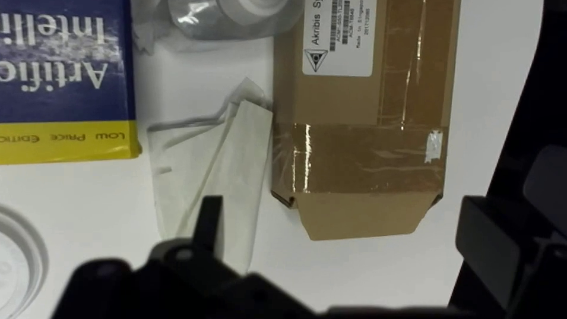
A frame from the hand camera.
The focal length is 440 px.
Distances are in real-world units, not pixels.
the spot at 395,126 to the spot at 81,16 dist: 220 millimetres
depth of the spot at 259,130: 328 millimetres
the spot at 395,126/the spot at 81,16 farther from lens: the spot at 395,126
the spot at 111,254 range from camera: 314 millimetres
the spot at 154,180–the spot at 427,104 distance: 208 millimetres
